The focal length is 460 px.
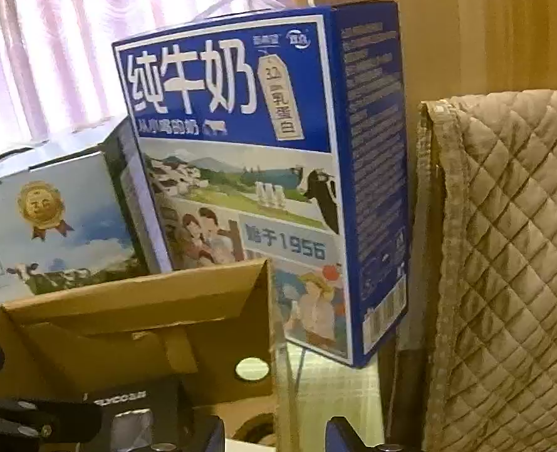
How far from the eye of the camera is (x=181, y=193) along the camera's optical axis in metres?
0.412

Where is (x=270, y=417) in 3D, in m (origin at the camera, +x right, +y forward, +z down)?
(-0.006, 0.323, 0.139)

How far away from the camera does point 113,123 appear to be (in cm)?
41.0

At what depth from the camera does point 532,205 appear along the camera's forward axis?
397 millimetres

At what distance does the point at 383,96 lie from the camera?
0.310 metres

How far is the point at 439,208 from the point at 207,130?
0.691 ft

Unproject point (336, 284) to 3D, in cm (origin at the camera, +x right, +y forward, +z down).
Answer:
(4.3, 34.4, 4.3)

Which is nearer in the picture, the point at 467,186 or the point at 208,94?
the point at 208,94

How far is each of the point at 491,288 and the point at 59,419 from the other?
1.310 ft

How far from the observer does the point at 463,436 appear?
48.8 centimetres

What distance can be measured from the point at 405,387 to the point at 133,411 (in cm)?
35.2

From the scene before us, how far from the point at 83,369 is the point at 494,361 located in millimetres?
399

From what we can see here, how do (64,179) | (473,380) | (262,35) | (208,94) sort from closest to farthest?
1. (262,35)
2. (208,94)
3. (64,179)
4. (473,380)

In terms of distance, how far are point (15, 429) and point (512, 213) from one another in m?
0.422

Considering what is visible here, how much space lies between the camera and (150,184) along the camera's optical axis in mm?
437

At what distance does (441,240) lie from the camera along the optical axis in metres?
0.419

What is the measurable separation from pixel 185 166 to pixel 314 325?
0.172 meters

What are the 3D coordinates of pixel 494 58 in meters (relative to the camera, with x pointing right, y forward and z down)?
(0.198, 0.389, -0.165)

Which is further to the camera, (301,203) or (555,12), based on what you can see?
(555,12)

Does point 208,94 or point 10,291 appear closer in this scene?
point 208,94

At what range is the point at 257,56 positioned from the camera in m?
0.294

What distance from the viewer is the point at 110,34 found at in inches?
47.50

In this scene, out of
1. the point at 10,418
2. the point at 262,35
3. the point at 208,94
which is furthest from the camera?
the point at 208,94
